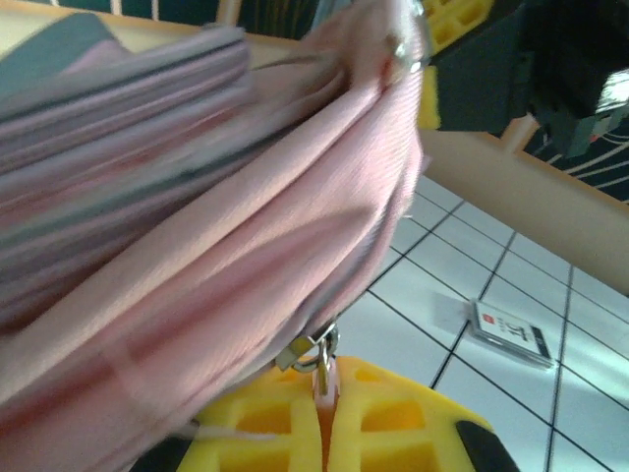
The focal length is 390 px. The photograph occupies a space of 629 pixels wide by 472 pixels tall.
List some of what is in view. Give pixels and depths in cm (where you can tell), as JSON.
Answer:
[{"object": "white label", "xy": [510, 331], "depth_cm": 40.5}, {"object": "backpack", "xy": [187, 206]}]

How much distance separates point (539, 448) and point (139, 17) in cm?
64.5

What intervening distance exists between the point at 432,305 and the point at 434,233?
0.166 meters

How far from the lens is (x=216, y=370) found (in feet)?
0.203

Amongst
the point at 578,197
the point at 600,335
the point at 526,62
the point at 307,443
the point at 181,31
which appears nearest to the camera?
the point at 307,443

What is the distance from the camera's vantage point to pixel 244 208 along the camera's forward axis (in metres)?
0.063

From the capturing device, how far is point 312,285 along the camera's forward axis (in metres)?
0.068

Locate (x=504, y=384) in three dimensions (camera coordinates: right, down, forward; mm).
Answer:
(176, 135, 354)

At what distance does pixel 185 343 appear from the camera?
0.200 ft

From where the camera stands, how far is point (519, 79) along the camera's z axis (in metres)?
0.170

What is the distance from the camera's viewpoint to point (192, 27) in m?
0.574

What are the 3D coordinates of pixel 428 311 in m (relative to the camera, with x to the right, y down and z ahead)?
(0.121, 0.076, 0.405)

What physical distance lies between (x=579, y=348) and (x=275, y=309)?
1.658 feet

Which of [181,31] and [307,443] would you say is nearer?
[307,443]

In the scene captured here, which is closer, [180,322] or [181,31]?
[180,322]

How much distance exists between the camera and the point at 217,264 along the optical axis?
63 millimetres

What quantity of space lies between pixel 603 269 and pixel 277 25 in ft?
2.355

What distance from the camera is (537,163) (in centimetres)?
67.0
